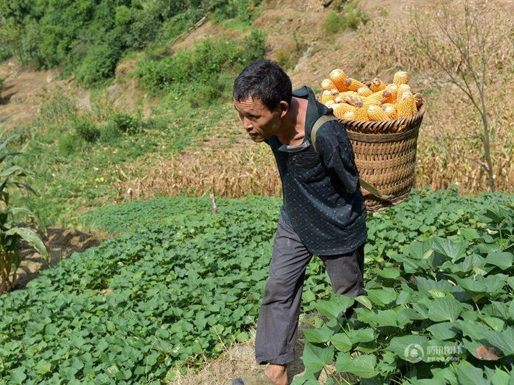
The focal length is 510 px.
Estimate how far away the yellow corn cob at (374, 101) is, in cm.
306.8
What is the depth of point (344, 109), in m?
2.96
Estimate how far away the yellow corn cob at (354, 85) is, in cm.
332.0
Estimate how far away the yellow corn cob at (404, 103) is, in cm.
299.8
